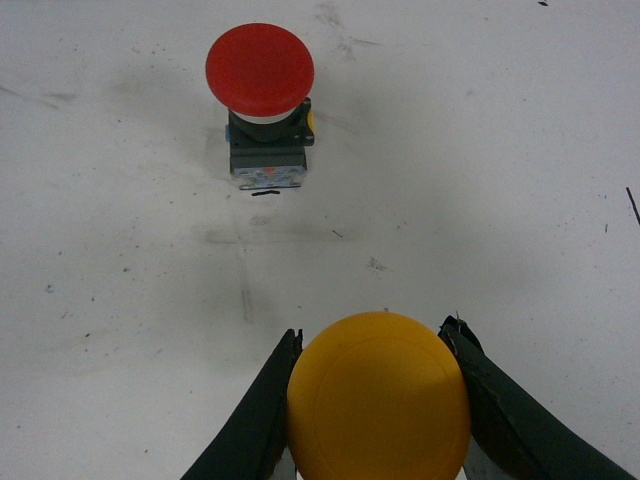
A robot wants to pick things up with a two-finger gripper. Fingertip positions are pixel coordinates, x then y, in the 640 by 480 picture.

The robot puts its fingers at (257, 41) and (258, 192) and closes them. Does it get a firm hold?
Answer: Yes

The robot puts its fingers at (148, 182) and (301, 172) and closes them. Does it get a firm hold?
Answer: No

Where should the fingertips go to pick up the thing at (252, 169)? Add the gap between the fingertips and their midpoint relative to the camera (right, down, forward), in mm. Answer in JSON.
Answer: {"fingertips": [[190, 111], [334, 113]], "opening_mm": 61, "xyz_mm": [-25, -57, 171]}

